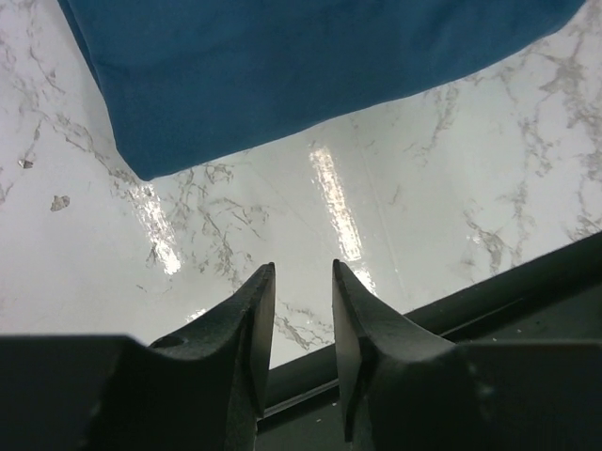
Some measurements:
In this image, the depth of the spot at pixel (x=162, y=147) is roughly 180 millimeters.
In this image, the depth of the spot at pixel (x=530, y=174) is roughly 247 millimeters.
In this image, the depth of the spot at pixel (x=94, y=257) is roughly 203 millimeters.
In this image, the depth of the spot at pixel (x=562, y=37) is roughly 234 millimeters.
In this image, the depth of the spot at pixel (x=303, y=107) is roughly 184 millimeters.
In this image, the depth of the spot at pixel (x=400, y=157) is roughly 227 millimeters.
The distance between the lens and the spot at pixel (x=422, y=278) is 245 millimeters.
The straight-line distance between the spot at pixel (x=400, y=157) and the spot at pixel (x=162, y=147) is 137 millimeters.
